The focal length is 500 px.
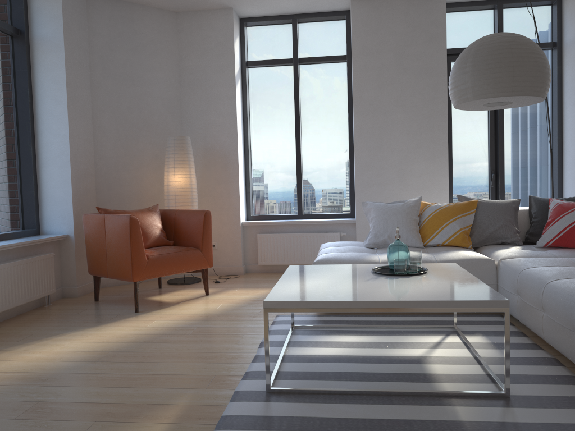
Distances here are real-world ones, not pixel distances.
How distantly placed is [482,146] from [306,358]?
4.01m

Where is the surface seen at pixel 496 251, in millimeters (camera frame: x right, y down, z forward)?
(1633, 278, 3889)

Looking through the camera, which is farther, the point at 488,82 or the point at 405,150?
the point at 405,150

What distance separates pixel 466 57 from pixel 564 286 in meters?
1.46

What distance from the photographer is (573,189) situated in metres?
5.30

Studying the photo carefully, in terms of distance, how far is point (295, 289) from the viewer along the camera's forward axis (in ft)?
8.33

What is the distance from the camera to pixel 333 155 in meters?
5.96

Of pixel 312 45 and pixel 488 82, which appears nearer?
pixel 488 82

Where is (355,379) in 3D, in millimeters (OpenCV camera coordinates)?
(334, 808, 2458)

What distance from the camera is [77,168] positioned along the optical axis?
4.77m

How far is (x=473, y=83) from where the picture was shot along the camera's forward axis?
2.99 m

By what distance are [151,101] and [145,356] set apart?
333 centimetres

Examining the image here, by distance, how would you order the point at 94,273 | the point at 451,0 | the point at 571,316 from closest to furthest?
1. the point at 571,316
2. the point at 94,273
3. the point at 451,0

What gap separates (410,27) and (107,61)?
10.5 feet

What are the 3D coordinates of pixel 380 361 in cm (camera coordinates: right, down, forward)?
(50, 79, 269)

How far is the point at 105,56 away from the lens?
16.9 feet

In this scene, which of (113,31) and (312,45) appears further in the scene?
(312,45)

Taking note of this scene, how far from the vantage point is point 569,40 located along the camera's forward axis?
209 inches

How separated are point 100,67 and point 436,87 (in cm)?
353

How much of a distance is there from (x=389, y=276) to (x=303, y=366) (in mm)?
703

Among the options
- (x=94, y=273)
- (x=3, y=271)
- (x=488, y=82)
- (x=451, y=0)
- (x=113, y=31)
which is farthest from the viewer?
(x=451, y=0)

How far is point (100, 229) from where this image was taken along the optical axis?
4.25 metres

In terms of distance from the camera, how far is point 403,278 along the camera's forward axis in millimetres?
2775
